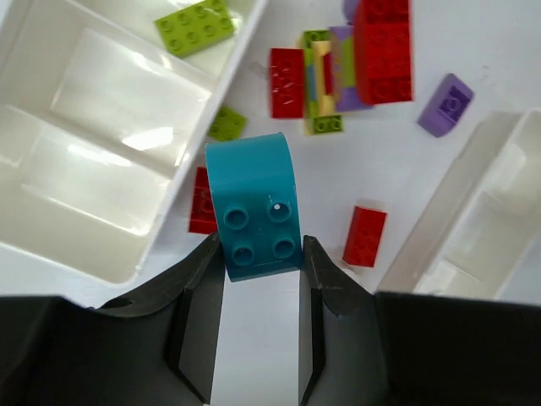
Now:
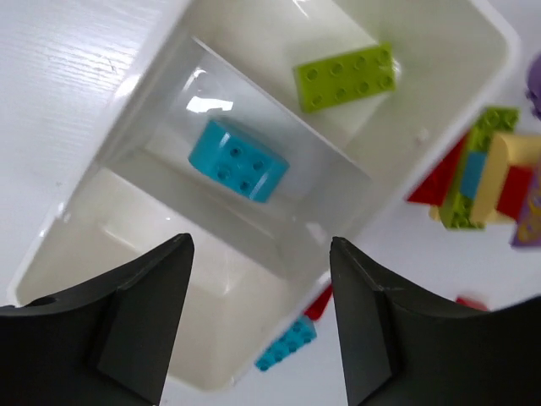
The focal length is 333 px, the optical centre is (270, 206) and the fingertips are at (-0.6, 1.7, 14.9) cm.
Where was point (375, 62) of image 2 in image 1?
[211, 8]
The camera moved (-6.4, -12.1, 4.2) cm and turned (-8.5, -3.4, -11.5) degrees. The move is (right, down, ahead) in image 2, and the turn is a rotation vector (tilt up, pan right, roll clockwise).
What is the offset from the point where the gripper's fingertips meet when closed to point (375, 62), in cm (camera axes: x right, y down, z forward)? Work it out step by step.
In image 1: (211, 8)
Lens distortion: small
Without the rotation = (211, 8) rotated by (8.5, 3.4, 11.5) degrees = (276, -71)
Shift in y = -71 - 62 = -133 px
Pixels from centre = -71 - 206 = -277 px
Depth = (focal length * move down - pixels from centre * move ahead) / shift = (333 * (-12.1) - (-277) * 4.2) / (-133) = (-4029.3 - (-1163.4)) / (-133) = -2865.9 / (-133) = 21.5 cm
Right of the camera = (x - centre x) * depth / focal length = (375 - 270) * 21.5 / 333 = 6.8 cm
Down from the camera = (y - centre y) * depth / focal length = (62 - 206) * 21.5 / 333 = -9.3 cm
From the fingertips = (right, down, depth) - fingertips = (6.8, -9.3, 21.5) - (-0.6, 1.7, 14.9) = (7.4, -11.0, 6.6) cm
Is that point where the fingertips would close? no
